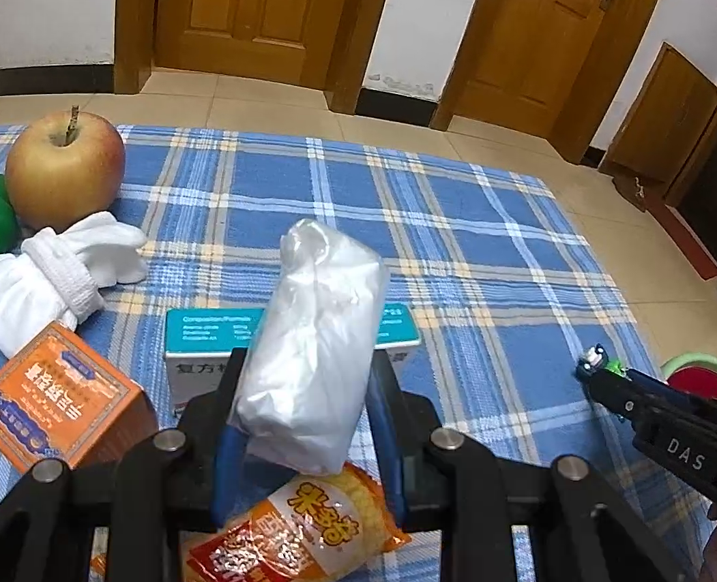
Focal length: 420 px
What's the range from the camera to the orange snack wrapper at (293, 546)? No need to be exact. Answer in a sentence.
The orange snack wrapper at (293, 546) appears at a camera distance of 115 mm.
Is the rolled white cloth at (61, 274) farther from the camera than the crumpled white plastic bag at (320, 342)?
Yes
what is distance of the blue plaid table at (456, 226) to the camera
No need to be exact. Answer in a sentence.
The estimated depth of the blue plaid table at (456, 226) from the camera is 291 mm.
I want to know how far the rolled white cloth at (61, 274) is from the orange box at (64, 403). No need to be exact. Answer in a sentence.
Measured in 3D, the distance from the rolled white cloth at (61, 274) to the orange box at (64, 403) is 66 mm.
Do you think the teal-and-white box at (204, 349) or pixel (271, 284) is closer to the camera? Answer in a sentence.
In the comparison between the teal-and-white box at (204, 349) and pixel (271, 284), the closer to the camera is the teal-and-white box at (204, 349).
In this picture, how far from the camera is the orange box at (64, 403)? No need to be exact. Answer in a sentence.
The distance between the lens and the orange box at (64, 403) is 99 mm.
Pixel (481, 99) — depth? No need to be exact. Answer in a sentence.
Measured from the camera, pixel (481, 99) is 1885 mm away.
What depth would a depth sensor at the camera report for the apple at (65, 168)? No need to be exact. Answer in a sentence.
The apple at (65, 168) sits 158 mm from the camera.
